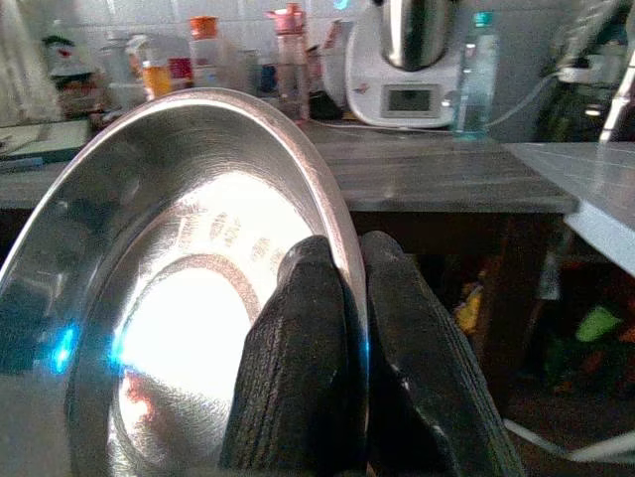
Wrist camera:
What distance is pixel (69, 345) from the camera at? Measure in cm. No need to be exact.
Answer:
16 centimetres
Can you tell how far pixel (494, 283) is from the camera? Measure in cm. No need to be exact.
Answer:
58 centimetres
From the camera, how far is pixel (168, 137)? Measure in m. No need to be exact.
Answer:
0.14 metres
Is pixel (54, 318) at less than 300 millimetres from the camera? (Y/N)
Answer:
Y
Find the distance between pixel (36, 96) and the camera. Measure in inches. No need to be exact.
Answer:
46 inches
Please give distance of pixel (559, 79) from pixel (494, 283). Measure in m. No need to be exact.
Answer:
0.66 metres
